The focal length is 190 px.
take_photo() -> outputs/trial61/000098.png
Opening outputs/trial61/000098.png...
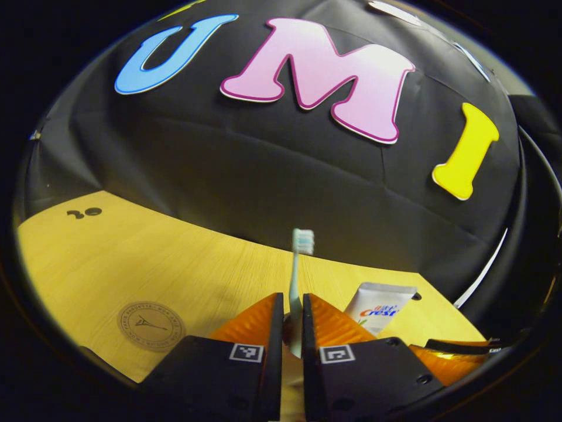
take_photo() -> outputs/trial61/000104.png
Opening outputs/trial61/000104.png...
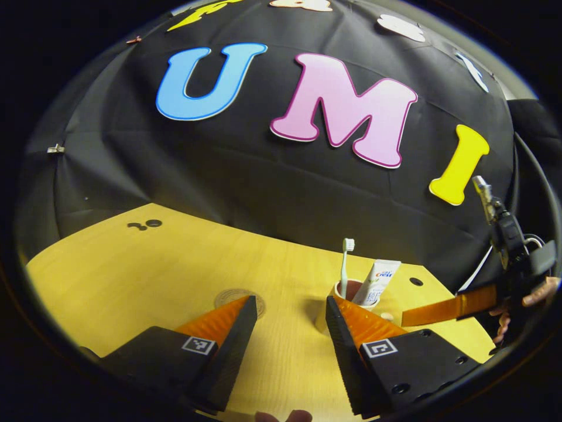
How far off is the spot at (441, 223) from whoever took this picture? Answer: roughly 487 mm
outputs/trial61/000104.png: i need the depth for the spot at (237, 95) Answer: roughly 394 mm
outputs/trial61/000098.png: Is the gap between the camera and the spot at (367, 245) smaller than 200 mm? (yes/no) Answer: no
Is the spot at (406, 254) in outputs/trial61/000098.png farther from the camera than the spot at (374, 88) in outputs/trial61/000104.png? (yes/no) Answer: yes
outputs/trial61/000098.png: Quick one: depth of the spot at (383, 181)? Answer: roughly 352 mm
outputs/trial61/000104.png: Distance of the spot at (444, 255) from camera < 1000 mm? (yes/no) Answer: yes
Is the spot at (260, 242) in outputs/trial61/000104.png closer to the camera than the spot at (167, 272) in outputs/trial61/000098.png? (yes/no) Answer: no
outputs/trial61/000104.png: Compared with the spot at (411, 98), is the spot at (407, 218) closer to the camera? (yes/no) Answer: no
